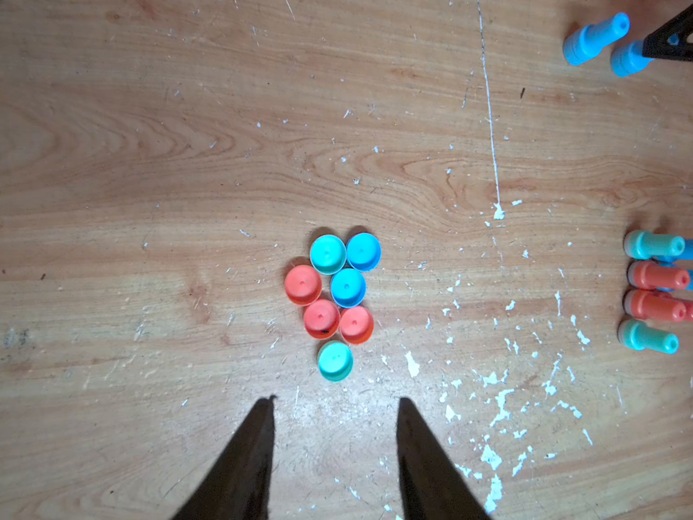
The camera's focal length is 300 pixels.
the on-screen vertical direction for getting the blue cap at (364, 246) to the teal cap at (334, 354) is down
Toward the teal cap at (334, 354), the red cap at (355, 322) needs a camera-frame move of 2 centimeters to the left, 2 centimeters down and 0 centimeters back.
